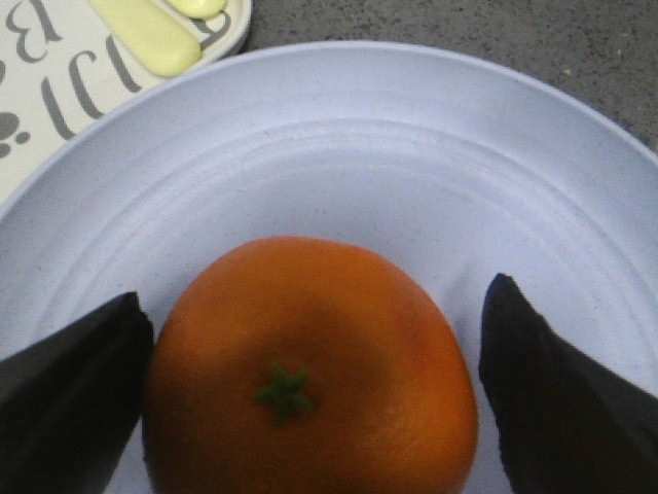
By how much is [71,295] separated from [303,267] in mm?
86

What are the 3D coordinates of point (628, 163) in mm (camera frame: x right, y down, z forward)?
(91, -19, 155)

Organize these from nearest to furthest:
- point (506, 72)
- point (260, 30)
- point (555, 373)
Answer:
point (555, 373)
point (506, 72)
point (260, 30)

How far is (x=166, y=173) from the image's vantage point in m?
0.164

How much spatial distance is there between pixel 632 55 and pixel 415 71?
0.103 meters

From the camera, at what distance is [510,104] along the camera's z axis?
165 millimetres

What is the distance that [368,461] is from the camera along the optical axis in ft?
0.279

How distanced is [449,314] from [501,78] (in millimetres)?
77

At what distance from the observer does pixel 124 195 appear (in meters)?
0.159

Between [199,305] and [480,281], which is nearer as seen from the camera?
[199,305]

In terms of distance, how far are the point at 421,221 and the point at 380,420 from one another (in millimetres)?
96

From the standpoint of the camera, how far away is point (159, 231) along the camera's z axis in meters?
0.162

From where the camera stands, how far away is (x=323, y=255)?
0.349 ft

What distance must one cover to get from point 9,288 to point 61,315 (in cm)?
1.5

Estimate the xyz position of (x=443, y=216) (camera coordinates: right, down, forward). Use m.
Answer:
(0.039, -0.003, 0.174)

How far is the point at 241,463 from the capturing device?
0.085 meters

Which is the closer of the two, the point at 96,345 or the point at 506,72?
the point at 96,345

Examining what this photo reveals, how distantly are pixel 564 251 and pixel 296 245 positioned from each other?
0.101 meters

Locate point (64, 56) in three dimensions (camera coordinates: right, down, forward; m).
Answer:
(-0.102, -0.065, 0.196)

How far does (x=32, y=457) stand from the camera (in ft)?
0.227

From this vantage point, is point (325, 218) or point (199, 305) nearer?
point (199, 305)

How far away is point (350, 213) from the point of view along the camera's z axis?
0.175 m

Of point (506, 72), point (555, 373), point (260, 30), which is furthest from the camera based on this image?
point (260, 30)
